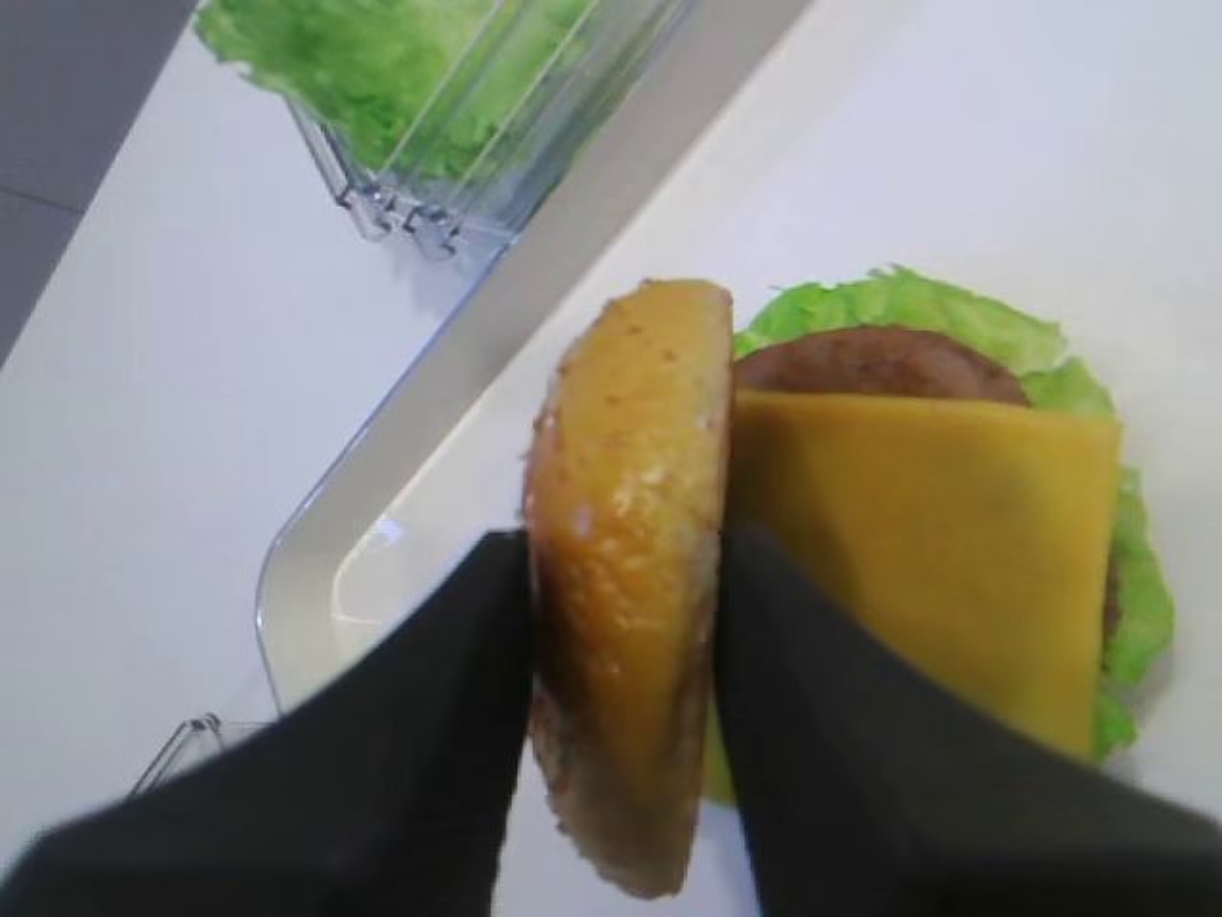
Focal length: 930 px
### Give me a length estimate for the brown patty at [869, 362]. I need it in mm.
48 millimetres.

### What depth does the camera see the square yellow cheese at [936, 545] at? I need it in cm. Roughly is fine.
16 centimetres.

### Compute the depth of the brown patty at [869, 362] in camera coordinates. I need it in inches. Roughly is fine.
7 inches.

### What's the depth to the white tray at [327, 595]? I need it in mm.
351 millimetres.

